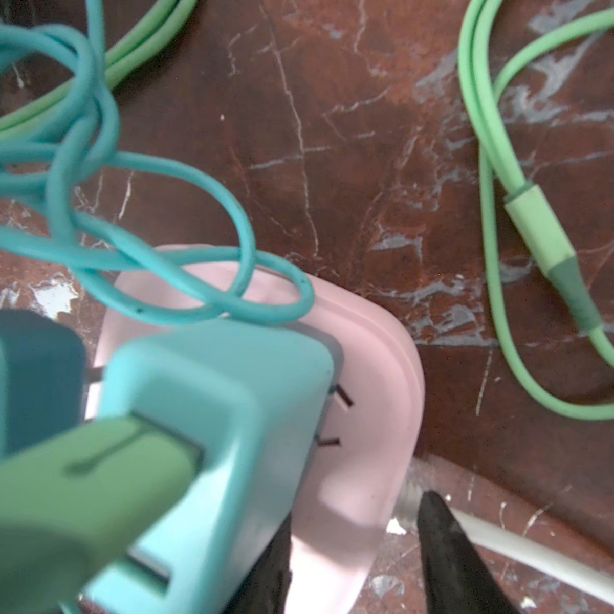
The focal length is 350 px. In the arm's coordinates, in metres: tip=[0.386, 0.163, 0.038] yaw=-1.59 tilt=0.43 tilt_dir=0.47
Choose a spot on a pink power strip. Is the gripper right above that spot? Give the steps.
Pink power strip: at (354, 478)
Going straight down, the gripper lands at: (346, 506)
Offset right in the picture: about 0.002 m
Offset up in the picture: about 0.008 m
Picture right, in the arm's axes = (cos(yaw), sin(yaw)) = (cos(-1.59), sin(-1.59)) = (-0.019, -1.000)
Picture up, in the arm's axes = (-sin(yaw), cos(yaw)) = (1.000, -0.019)
Move = offset right * picture right + offset up * picture up = 0.002 * (-0.019, -1.000) + 0.008 * (1.000, -0.019) = (0.008, -0.002) m
Goal = tip + move = (0.386, 0.163) + (0.008, -0.002) = (0.394, 0.161) m
Distance to move = sqrt(0.008^2 + (-0.002)^2) = 0.008 m
Lined up (within 0.02 m)? 0.008 < 0.02, so yes
